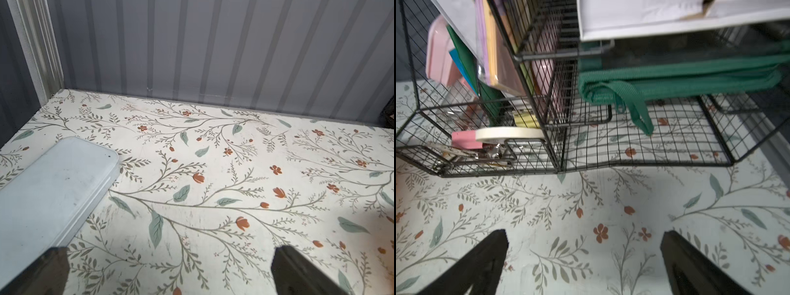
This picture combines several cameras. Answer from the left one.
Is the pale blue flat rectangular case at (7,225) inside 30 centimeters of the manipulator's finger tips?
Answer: yes
